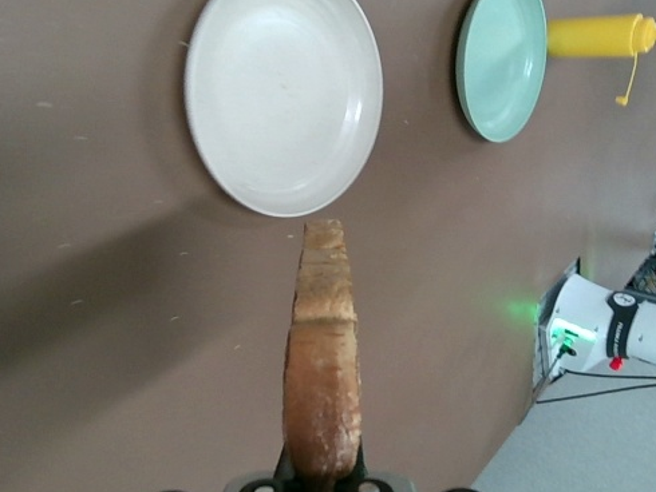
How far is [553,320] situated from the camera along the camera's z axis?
99.9cm

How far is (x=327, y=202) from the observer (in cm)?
47.6

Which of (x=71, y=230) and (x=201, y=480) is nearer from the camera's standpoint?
(x=71, y=230)

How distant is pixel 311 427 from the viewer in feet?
0.388

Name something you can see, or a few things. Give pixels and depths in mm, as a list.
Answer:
- bread [321,371]: 122 mm

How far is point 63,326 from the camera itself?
0.367 metres

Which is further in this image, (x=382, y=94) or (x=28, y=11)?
(x=382, y=94)

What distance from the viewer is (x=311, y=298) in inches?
5.81

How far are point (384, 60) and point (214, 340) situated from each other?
0.319 metres

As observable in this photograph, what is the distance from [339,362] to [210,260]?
329mm

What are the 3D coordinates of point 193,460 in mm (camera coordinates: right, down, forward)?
(-121, 194, 471)

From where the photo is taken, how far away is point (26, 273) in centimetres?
34.2

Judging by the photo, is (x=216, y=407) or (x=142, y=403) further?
(x=216, y=407)

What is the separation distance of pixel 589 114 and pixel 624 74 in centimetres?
17.6

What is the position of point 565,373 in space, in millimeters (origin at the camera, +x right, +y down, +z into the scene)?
(556, 299, 1174)

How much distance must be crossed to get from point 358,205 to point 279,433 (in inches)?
9.99

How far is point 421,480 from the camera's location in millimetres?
789

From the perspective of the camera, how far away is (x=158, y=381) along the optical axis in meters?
0.429
